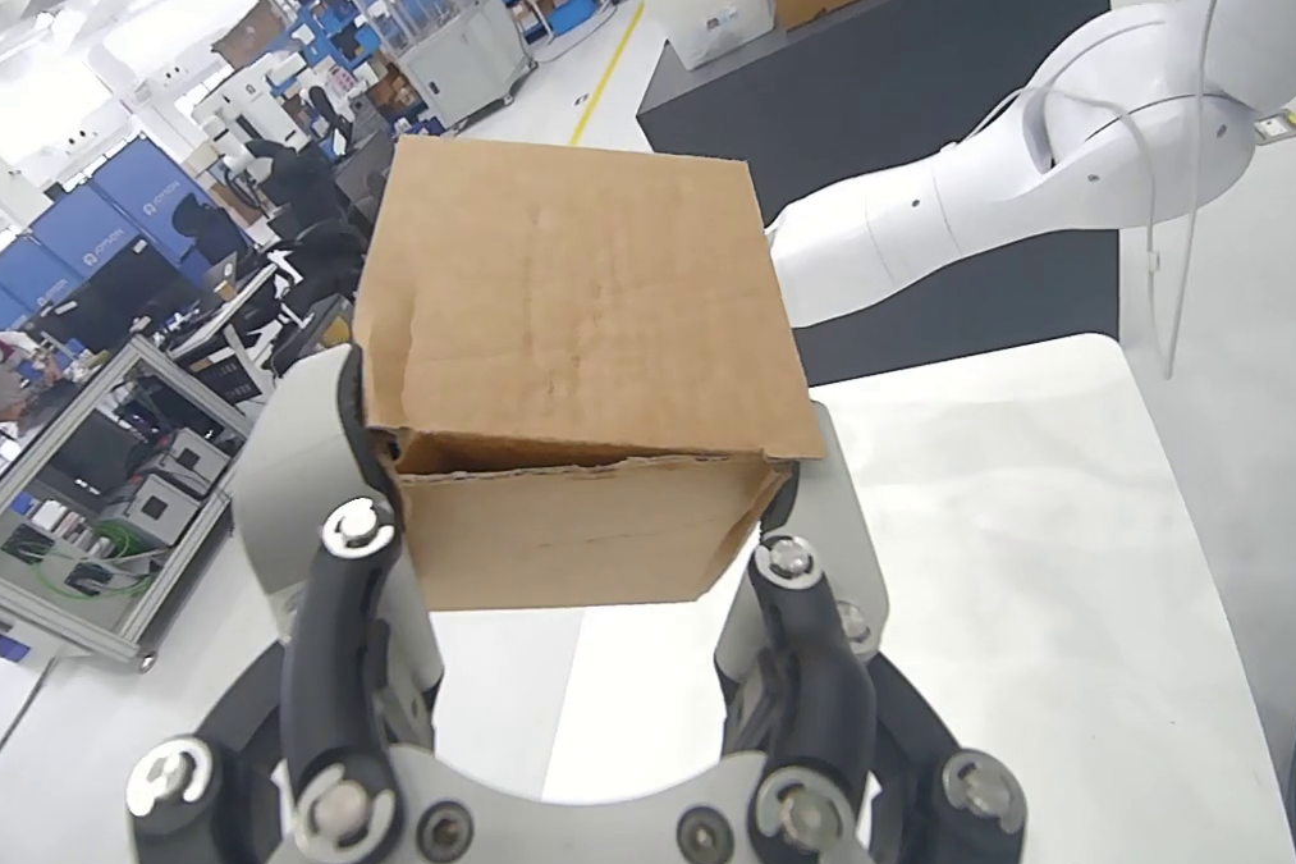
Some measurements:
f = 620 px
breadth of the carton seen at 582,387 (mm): 78
